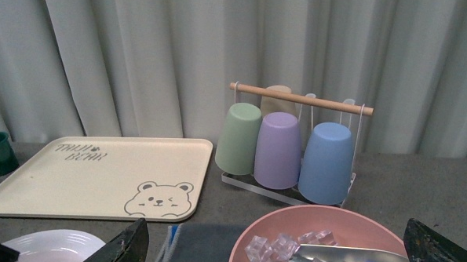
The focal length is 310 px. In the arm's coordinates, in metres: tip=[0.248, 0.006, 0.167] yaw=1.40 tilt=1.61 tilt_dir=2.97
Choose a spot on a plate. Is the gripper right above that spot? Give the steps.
Plate: pixel (54, 251)
Spot straight below the gripper: below the image
Gap right in the image: about -0.278 m
Gap up in the image: about 0.239 m
Image right, in the arm's axes = (cos(yaw), sin(yaw)) = (cos(1.40), sin(1.40)) = (0.170, 0.985)
Image up, in the arm's axes = (-sin(yaw), cos(yaw)) = (-0.985, 0.170)
Move = gap right * image right + gap up * image up = -0.278 * (0.170, 0.985) + 0.239 * (-0.985, 0.170) = (-0.283, -0.233) m
Target = tip + move = (0.248, 0.006) + (-0.283, -0.233) = (-0.035, -0.227) m
Distance to move = sqrt((-0.283)^2 + (-0.233)^2) = 0.367 m
Lined up (within 0.02 m)? 0.367 >= 0.02, so no
